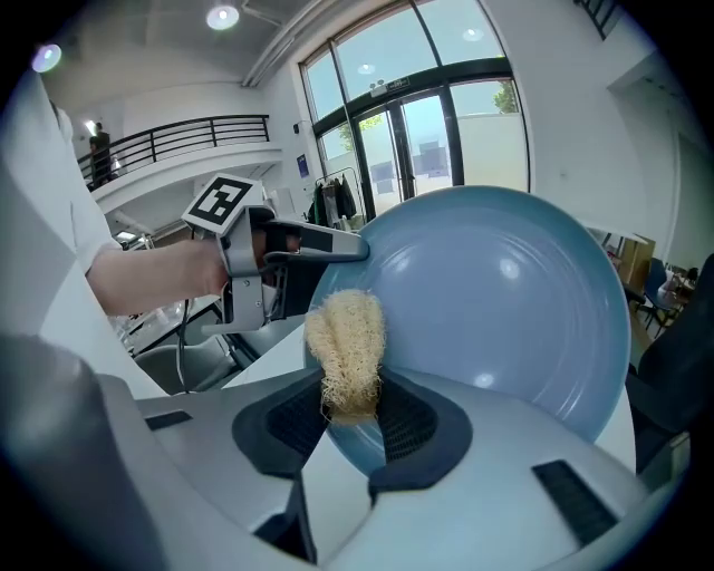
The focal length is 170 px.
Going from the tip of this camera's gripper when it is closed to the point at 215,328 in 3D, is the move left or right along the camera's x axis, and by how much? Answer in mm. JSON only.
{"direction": "left", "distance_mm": 115}

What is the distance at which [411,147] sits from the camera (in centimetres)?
208.7

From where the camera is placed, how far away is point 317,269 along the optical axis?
0.644 ft

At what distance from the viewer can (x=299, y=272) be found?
190 millimetres

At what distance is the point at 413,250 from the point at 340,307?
11.3 centimetres

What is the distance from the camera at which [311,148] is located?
113.37 inches

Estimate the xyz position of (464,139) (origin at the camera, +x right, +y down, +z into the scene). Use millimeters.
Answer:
(1486, -1913, 1612)

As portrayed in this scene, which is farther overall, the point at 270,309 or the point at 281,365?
the point at 281,365

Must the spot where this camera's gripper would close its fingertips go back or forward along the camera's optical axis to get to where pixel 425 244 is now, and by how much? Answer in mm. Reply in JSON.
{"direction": "forward", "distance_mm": 64}

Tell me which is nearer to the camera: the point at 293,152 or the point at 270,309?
the point at 270,309

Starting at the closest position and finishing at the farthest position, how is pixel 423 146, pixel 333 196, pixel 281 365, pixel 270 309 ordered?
pixel 270 309 < pixel 281 365 < pixel 423 146 < pixel 333 196

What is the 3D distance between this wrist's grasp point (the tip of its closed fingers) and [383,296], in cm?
9.5

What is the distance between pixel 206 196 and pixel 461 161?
276.3 cm

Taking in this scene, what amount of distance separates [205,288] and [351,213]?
301.7 centimetres

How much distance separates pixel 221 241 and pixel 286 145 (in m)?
4.462

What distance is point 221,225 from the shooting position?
117 mm

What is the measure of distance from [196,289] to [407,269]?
0.230 metres

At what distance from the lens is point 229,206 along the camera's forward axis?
123 millimetres

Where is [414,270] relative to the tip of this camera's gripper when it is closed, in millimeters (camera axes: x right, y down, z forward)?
(71, -66, 67)

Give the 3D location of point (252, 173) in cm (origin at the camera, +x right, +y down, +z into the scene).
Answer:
(-277.1, -298.2, 373.5)

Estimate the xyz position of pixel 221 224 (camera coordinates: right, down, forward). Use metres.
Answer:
(-0.112, -0.049, 0.117)

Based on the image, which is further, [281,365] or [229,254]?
[281,365]

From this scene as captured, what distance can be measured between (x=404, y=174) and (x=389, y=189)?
0.358 meters

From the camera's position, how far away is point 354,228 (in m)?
3.514

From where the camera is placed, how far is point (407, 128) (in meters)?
1.949

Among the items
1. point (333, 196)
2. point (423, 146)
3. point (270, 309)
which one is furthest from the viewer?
point (333, 196)

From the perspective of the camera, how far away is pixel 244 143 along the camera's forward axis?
280.3 cm
